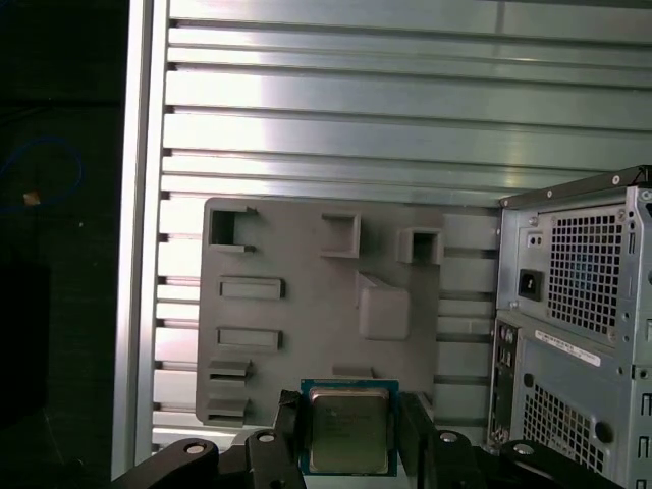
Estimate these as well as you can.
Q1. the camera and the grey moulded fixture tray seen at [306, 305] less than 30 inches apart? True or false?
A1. True.

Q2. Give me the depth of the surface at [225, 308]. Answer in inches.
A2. 14.4 inches.

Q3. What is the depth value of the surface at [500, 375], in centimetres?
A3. 34.9 centimetres.

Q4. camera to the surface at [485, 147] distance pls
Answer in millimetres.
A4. 372 millimetres.

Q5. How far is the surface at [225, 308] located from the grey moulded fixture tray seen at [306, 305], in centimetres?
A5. 7.3 centimetres.

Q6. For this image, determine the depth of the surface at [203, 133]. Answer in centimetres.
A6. 37.3 centimetres.

